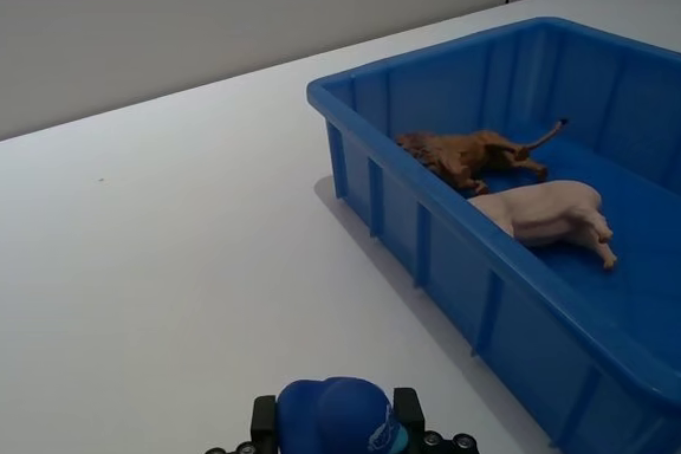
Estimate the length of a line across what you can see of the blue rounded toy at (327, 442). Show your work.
Real span: about 4.2 cm
Edges: (281, 445), (410, 437)
Apparent span = sqrt((410 - 281)^2 + (445 - 437)^2) = 129 px
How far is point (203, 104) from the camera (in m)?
0.407
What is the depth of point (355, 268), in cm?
24.7
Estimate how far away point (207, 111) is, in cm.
39.6
